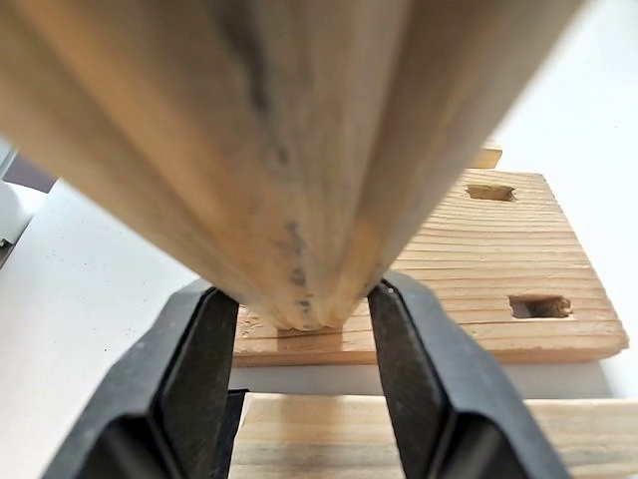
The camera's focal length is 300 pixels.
(1) Give me the depth of the surface at x=85, y=291. Give it in millimeters. Number only.
Solution: 173
(2) The surface at x=350, y=448 from the surface at x=45, y=193, distance, in millimeters? Number only.
Solution: 246
(3) I want to know how far the surface at x=126, y=274 is from the camera. Give it in millimeters. Number only.
Solution: 179
(4) nearer the camera? the surface at x=62, y=294 or the surface at x=350, y=448
Solution: surface at x=350, y=448
(5) Range to the surface at x=59, y=337, in millimeters? Number only.
Solution: 160
(6) Tell me how far into the scene the surface at x=382, y=328 sits, measured from the camera. Give it in millimeters. Number only.
Solution: 78
(7) how far away is the surface at x=45, y=193 from the camera in this shot
Give it in millimeters. Number only.
Solution: 206
(8) Kindly provide the distance between the surface at x=126, y=274 and the surface at x=59, y=337. Give it in millimeters. Number only.
Solution: 45
